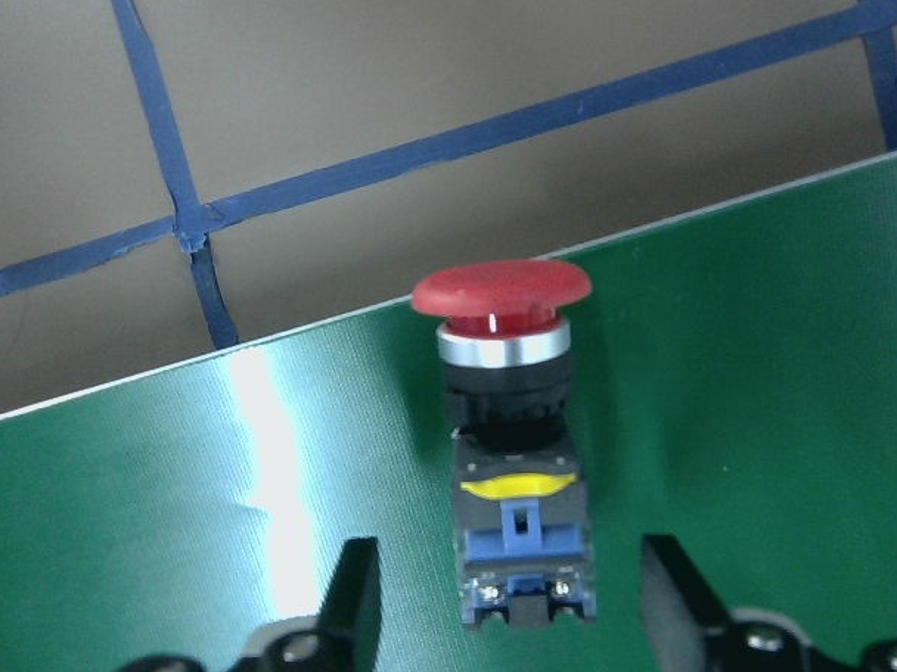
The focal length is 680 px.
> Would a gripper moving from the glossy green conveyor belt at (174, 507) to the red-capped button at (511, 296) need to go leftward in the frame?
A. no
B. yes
A
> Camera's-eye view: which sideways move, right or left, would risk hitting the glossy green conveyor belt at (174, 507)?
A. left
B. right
A
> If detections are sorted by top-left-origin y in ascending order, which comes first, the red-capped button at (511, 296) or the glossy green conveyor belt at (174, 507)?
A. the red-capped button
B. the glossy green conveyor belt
A
